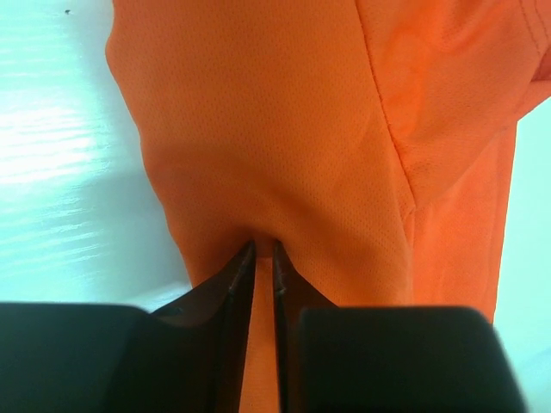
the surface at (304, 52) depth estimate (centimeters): 12.6
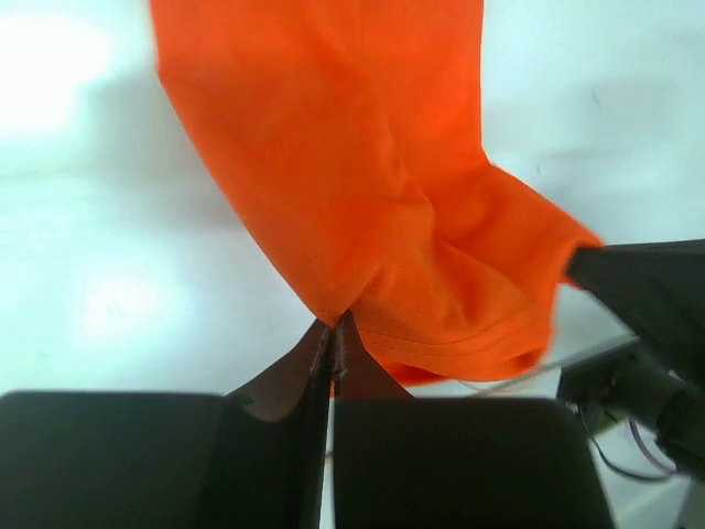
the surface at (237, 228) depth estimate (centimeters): 23.9
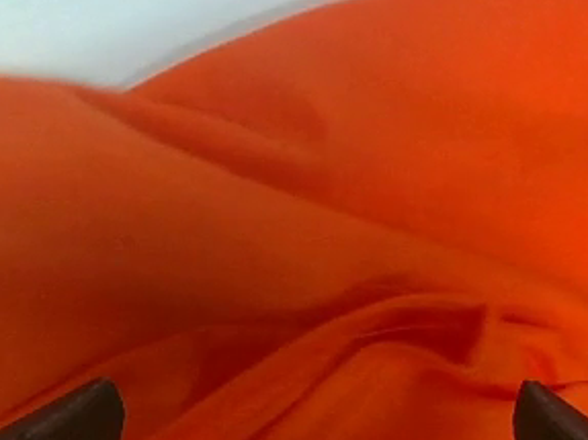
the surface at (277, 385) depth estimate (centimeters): 19.8
